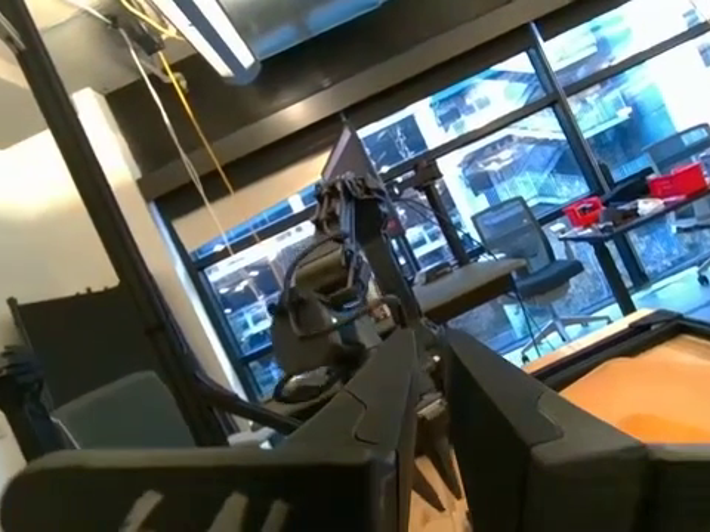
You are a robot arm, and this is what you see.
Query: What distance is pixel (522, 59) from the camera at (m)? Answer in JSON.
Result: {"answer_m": 3.569}
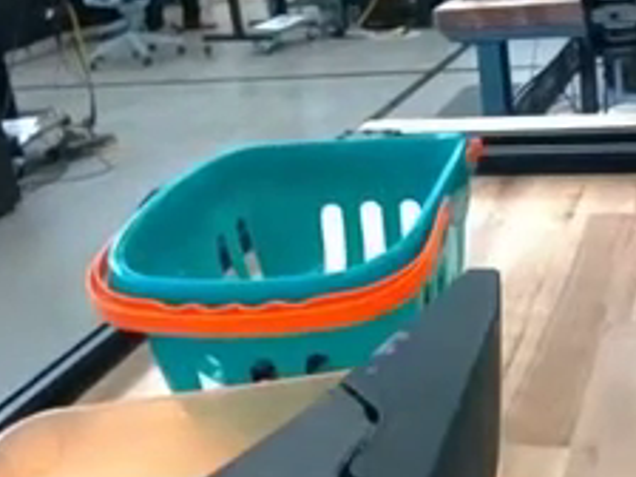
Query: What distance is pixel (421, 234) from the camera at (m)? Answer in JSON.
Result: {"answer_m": 0.426}
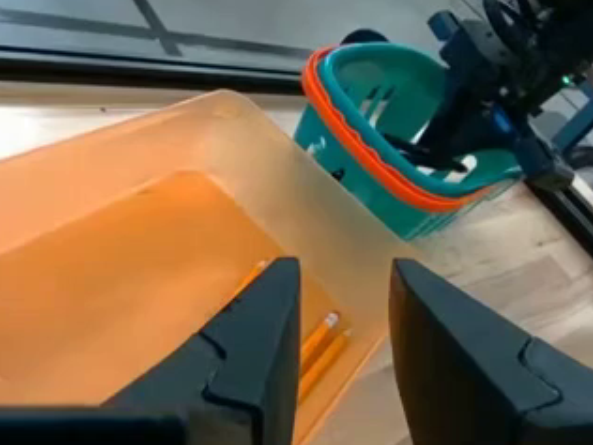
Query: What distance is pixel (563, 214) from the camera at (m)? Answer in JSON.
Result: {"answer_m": 0.742}
